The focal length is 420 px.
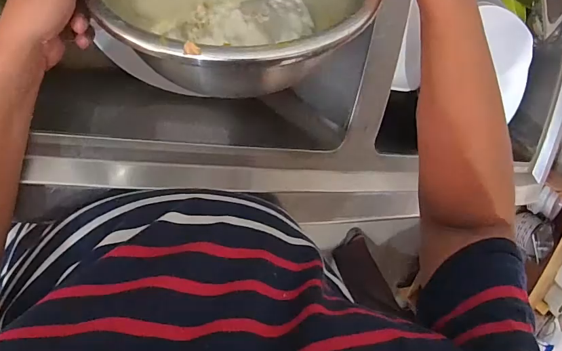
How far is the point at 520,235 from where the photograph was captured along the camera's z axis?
180.3cm

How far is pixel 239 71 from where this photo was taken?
1.268 ft

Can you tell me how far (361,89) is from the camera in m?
0.47

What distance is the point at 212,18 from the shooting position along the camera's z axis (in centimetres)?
42.2

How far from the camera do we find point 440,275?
34.5cm

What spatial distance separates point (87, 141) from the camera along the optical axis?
34.4 centimetres

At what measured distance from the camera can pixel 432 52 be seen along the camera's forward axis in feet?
1.02

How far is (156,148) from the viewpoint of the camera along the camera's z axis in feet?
1.24
